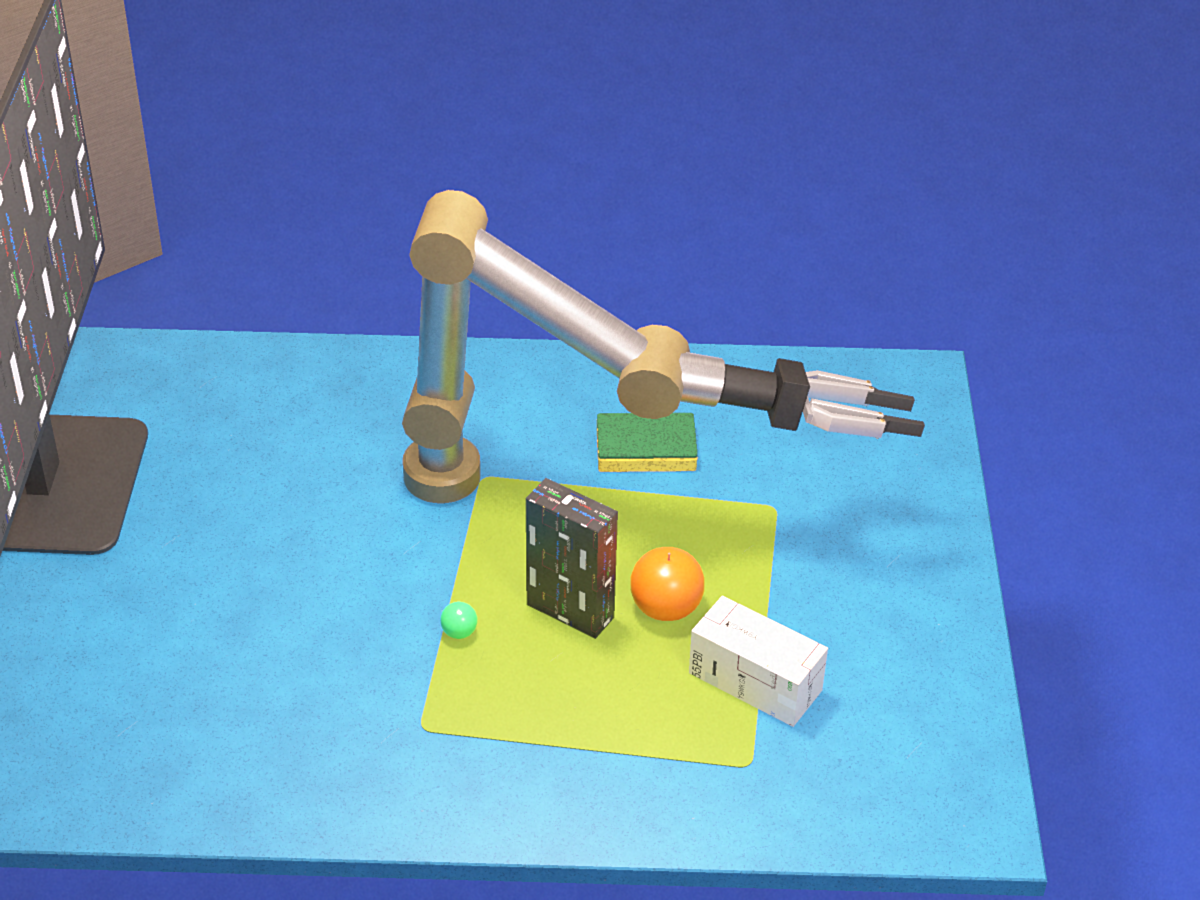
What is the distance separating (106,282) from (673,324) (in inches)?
39.14

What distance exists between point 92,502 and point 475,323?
1.339 m

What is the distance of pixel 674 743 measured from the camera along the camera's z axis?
2210mm

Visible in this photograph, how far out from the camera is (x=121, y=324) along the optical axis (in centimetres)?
368.0

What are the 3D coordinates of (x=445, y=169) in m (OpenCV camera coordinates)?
(-0.289, -0.525, 4.023)

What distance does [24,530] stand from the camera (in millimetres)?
2405

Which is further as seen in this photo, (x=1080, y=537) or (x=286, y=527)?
(x=1080, y=537)

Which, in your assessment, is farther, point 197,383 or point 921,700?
point 197,383

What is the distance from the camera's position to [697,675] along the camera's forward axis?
2272 millimetres

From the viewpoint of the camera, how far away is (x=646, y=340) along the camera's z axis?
2247 millimetres

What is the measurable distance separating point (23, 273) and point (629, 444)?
2.314ft

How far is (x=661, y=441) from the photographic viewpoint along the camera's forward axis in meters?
2.504

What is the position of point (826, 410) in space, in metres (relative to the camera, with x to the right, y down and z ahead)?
(0.238, -0.042, 2.264)

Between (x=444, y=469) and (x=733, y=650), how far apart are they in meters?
0.431

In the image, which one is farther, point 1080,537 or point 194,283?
point 194,283

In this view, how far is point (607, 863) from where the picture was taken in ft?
6.895

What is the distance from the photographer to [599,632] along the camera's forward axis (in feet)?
7.589
